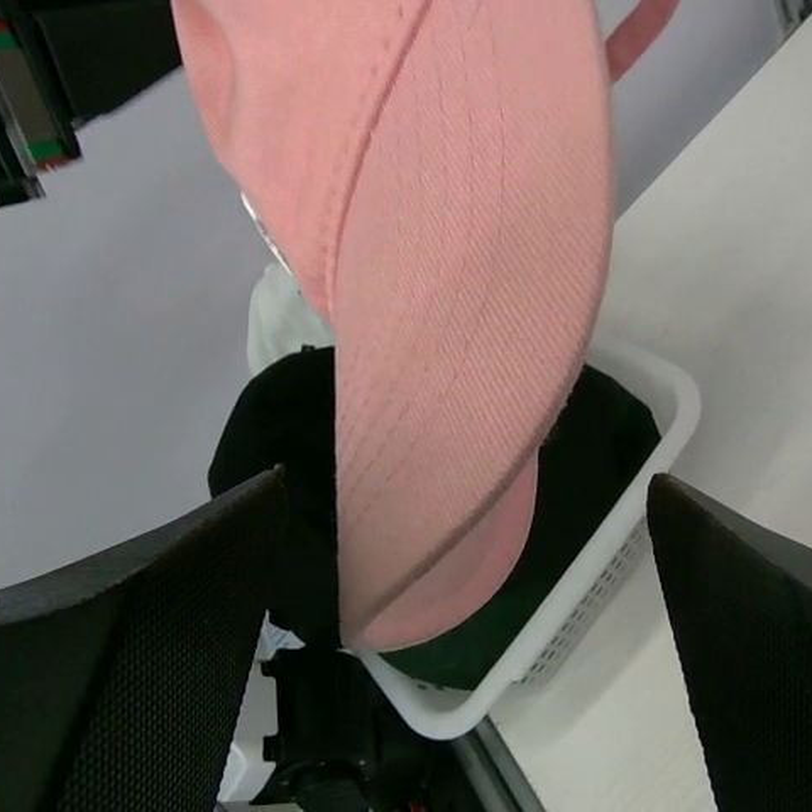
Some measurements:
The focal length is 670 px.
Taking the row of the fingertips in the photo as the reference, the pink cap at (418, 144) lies above it.
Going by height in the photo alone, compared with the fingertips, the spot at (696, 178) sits higher.
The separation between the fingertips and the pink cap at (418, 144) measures 2.9 in.
